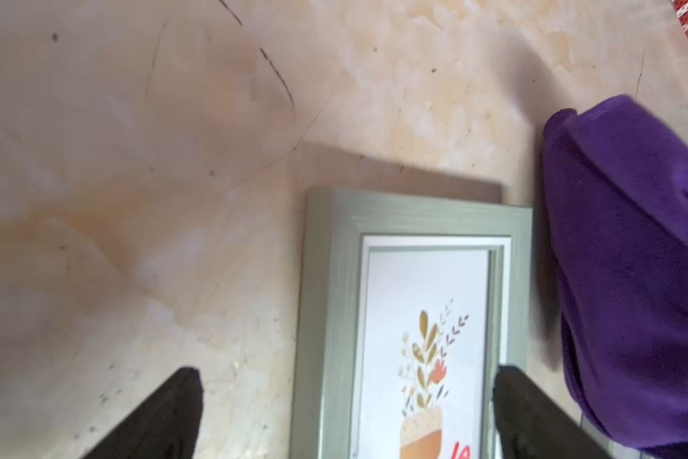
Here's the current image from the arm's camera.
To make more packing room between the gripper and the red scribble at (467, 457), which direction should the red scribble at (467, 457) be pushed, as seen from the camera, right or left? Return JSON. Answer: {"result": "right"}
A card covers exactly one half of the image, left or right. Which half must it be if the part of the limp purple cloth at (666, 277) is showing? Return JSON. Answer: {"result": "left"}
